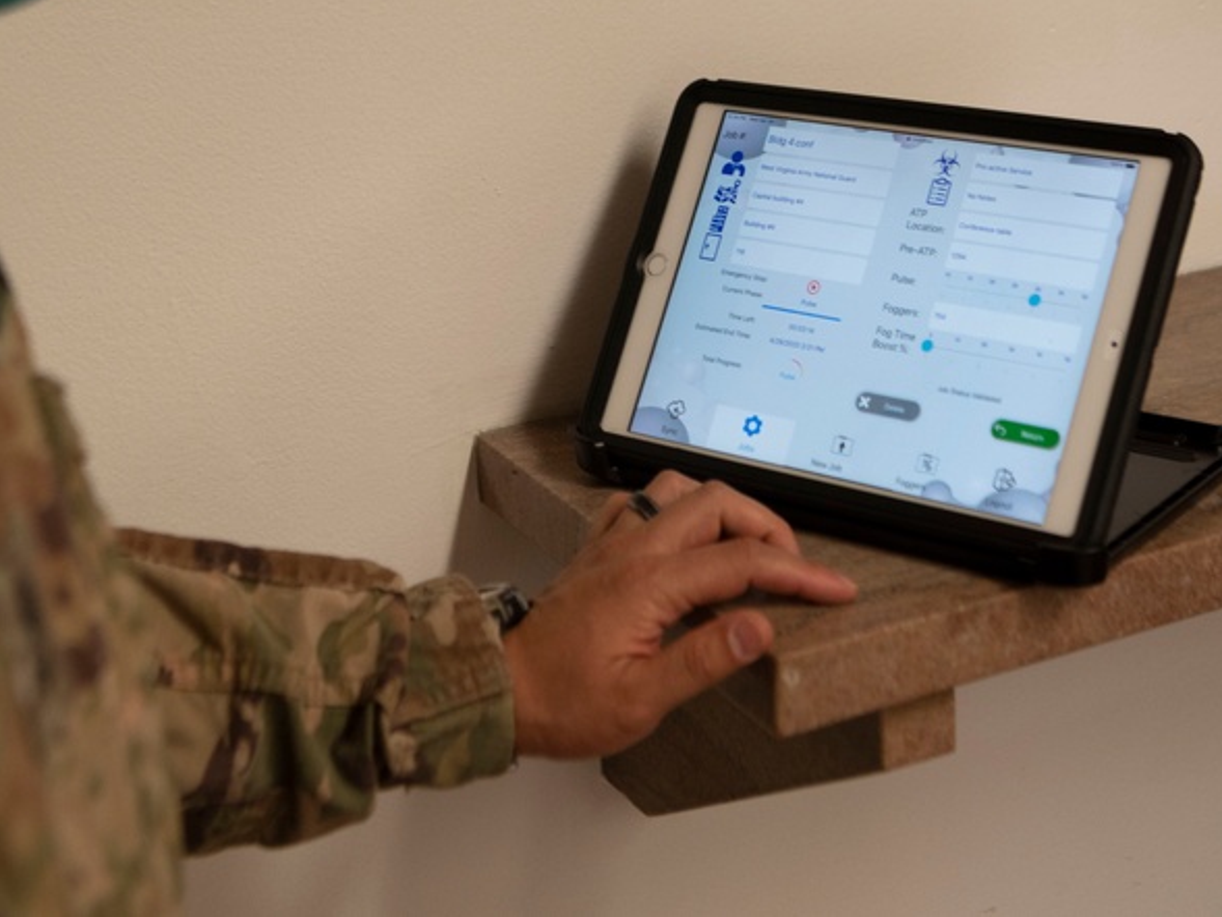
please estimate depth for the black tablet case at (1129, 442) Its depth is about 110.4 centimetres.
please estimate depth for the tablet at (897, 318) Its depth is about 118.6 centimetres.
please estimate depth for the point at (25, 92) Its depth is about 119.8 centimetres.
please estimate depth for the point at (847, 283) Its depth is about 120.7 centimetres.
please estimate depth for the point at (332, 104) Its depth is about 125.8 centimetres.
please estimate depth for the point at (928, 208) Its depth is about 120.2 centimetres.
